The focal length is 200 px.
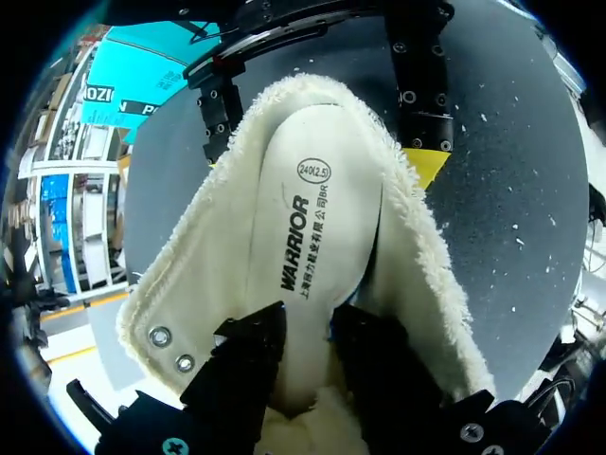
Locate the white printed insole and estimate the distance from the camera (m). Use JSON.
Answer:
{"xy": [317, 238], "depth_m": 0.095}

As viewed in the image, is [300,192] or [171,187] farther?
[171,187]

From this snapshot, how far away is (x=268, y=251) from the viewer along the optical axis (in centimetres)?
10.1

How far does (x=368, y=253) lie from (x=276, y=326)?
54 millimetres

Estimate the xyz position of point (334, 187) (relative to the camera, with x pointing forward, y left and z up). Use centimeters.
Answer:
(8.9, -1.2, 2.1)

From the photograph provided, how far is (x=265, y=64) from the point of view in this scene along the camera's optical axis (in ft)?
0.405

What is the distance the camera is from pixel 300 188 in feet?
0.306

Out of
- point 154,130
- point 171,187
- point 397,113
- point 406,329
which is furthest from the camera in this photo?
point 154,130

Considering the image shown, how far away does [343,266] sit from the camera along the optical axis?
0.307 ft

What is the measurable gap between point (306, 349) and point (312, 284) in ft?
0.128

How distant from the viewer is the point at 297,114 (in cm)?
8.5

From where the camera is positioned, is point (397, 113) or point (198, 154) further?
point (198, 154)

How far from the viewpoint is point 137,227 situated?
24.6 centimetres

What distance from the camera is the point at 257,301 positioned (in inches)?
4.00

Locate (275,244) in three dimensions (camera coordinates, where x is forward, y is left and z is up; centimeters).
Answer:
(10.0, 1.7, -0.6)

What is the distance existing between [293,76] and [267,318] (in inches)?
6.22

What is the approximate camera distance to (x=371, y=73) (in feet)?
0.303

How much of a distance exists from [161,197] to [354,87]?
0.239m
